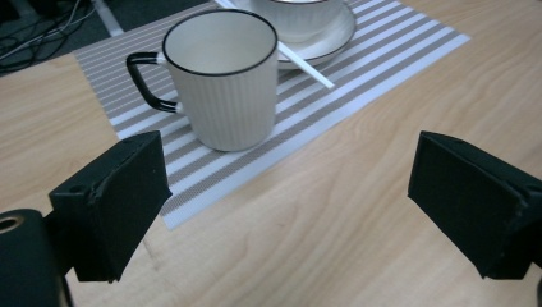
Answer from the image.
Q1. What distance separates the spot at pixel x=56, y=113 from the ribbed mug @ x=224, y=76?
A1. 9.1 in

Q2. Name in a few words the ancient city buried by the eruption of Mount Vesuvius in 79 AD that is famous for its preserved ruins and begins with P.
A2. Pompeii

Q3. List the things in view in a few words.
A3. mug, cup, saucer, white stick, striped placemat, table, cables, gripper fingers

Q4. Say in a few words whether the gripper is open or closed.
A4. it is open

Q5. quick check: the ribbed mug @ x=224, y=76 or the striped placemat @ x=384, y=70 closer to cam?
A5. the ribbed mug

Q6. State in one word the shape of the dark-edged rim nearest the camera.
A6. round

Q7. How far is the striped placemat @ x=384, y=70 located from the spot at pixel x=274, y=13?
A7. 5.9 in

